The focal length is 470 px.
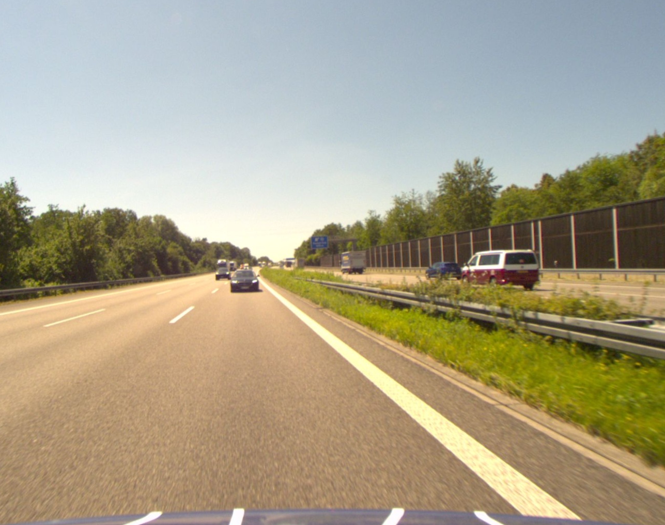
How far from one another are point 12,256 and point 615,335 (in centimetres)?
3446

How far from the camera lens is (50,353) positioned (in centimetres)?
875

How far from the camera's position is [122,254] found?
197ft

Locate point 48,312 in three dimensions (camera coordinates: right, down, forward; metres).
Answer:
(-12.03, 2.11, 17.76)

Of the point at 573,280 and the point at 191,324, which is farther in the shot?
the point at 573,280

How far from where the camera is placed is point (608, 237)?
3621cm

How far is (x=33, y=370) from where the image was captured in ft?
23.8

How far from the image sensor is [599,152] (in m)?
70.2

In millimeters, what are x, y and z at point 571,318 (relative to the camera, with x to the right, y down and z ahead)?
(3043, 771, 7081)

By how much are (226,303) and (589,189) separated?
57.2 meters

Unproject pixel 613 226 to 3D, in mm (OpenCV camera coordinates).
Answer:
(17770, -2269, 35766)

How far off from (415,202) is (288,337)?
7029cm

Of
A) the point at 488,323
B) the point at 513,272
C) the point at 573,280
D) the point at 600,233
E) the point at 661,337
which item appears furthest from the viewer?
the point at 600,233

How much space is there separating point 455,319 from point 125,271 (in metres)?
57.6

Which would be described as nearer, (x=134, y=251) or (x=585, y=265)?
(x=585, y=265)

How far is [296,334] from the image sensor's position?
1137 centimetres

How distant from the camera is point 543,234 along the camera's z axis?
4315cm

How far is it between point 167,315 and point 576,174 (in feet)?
212

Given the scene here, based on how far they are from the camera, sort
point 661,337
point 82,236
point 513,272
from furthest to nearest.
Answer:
1. point 82,236
2. point 513,272
3. point 661,337

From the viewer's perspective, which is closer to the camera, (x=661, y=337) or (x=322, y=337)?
(x=661, y=337)

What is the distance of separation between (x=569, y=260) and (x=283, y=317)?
13.0 m

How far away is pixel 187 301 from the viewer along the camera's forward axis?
74.5 ft

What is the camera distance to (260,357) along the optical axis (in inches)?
339
